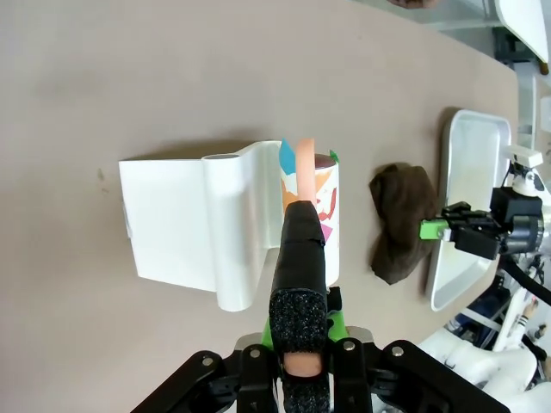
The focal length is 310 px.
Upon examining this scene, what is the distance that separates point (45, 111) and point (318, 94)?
258 millimetres

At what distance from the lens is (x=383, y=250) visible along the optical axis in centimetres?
40.3

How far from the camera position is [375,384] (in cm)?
9.5

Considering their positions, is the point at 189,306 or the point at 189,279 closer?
the point at 189,279

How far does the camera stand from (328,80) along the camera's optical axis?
308 mm

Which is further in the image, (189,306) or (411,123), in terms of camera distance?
(411,123)

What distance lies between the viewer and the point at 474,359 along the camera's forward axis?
26.17 inches

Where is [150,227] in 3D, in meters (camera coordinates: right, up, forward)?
(-0.099, -0.013, 0.233)

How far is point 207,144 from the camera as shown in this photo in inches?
10.39

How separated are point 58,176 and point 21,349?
7.11 inches

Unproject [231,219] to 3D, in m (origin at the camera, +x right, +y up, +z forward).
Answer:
(-0.028, -0.006, 0.195)

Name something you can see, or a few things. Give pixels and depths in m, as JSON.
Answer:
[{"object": "stand", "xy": [182, 224], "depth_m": 0.220}, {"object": "roller", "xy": [234, 232], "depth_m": 0.198}]

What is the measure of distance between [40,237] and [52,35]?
165mm

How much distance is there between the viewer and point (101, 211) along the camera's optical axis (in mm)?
231

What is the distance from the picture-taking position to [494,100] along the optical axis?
0.522 metres

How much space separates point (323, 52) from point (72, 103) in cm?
24.5

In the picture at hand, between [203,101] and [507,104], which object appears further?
[507,104]

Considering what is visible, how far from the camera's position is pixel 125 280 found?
25.5 cm
